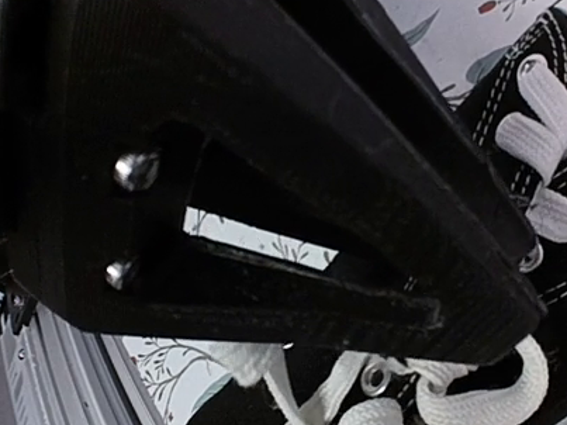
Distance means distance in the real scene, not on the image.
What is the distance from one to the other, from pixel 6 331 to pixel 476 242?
493 mm

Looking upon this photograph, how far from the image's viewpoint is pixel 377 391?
10.1 cm

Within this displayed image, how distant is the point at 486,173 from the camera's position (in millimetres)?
76

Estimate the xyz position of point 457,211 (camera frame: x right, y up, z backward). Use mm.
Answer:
(24, 0, -62)

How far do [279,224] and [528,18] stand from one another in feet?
0.425

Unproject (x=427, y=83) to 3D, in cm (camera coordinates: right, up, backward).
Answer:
(2.3, 2.2, -7.5)

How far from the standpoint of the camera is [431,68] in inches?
6.93

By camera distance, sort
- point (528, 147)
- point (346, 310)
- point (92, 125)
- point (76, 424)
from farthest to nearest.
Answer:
point (76, 424)
point (528, 147)
point (346, 310)
point (92, 125)

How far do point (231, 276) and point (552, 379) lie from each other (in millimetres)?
75

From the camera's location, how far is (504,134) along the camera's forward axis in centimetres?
10.0

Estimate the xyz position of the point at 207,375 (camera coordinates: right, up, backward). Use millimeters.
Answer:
(-35, -72, -206)

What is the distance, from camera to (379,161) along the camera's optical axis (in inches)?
2.18

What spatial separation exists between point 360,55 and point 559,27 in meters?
0.067

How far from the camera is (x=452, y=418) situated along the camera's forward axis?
0.086m

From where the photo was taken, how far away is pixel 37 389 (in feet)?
1.085

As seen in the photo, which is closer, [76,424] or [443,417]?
[443,417]

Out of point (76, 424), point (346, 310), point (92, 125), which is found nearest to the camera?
point (92, 125)

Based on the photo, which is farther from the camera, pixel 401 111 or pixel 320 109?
pixel 401 111

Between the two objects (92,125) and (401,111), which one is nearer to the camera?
(92,125)

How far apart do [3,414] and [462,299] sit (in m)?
0.470

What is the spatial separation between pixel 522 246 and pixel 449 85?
0.346ft

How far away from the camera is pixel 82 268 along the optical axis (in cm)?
6.8

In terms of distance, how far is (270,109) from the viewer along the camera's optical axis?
0.166ft
